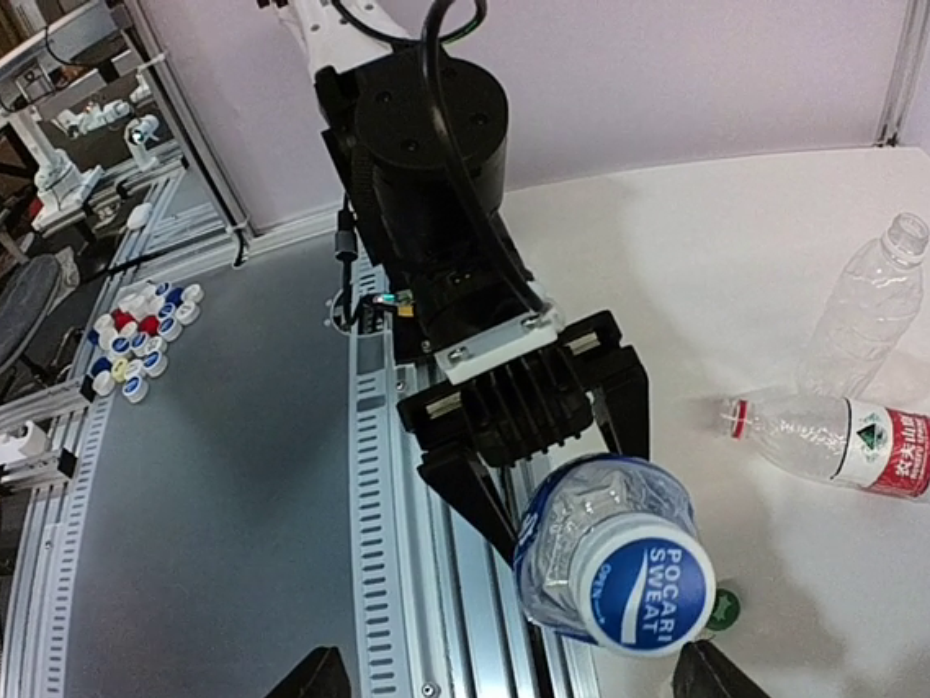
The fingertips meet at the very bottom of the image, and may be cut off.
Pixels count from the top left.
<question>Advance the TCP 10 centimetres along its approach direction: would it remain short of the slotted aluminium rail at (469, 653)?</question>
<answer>yes</answer>
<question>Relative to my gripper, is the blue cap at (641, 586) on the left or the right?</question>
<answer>right</answer>
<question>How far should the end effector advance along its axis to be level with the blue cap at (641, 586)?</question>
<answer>16 millimetres</answer>
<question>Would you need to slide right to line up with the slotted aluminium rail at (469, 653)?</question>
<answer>no</answer>
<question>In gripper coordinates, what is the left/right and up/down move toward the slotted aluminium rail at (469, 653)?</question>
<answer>left: 25 millimetres, then down: 244 millimetres</answer>
